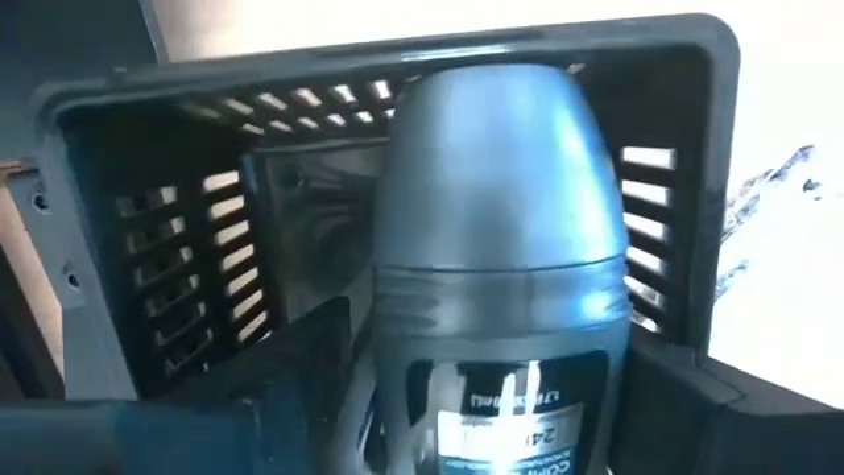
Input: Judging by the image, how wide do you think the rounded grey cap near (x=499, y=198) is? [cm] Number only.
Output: 3.9
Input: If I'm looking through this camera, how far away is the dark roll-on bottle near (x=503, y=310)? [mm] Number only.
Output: 67
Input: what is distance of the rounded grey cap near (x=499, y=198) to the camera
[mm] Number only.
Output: 67
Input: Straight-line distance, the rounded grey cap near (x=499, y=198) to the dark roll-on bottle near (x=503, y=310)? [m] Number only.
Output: 0.018
